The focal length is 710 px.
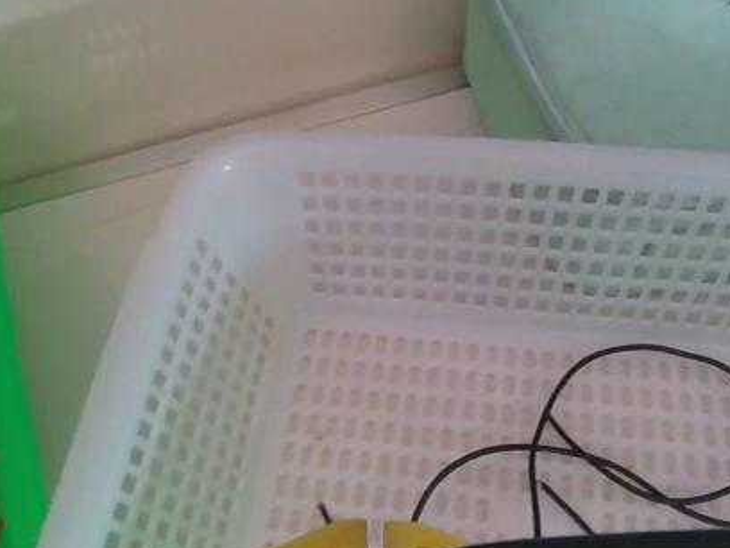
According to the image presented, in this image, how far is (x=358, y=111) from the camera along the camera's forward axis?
0.471m

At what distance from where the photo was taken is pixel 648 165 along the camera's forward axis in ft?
0.956

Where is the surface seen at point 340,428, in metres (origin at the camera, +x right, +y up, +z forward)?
(-0.012, -0.076, 0.343)

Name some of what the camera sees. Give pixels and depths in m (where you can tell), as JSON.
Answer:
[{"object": "black cable", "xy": [687, 545]}, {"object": "white basket", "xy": [509, 160], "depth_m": 0.299}]

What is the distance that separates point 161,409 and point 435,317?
15.1 cm

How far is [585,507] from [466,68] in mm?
282

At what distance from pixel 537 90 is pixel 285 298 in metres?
0.162

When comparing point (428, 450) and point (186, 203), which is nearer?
point (186, 203)

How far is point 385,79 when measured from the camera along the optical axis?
0.489 metres

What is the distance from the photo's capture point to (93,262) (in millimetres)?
423

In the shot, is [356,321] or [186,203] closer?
[186,203]

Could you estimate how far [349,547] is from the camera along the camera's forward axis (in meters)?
0.082

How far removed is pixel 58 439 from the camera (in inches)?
14.12

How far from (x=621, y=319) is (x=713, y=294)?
43 mm

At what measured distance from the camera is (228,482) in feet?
1.035

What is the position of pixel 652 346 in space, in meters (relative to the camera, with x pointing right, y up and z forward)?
(0.143, -0.036, 0.347)

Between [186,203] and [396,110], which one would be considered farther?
[396,110]

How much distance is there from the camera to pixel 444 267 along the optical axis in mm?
347
